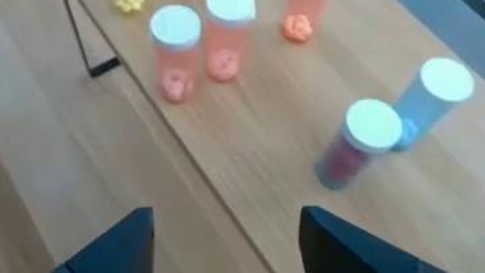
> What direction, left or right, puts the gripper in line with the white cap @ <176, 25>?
left
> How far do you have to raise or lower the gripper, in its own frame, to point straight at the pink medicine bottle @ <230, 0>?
up: 4.7 centimetres
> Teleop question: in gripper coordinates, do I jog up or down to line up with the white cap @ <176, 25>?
up
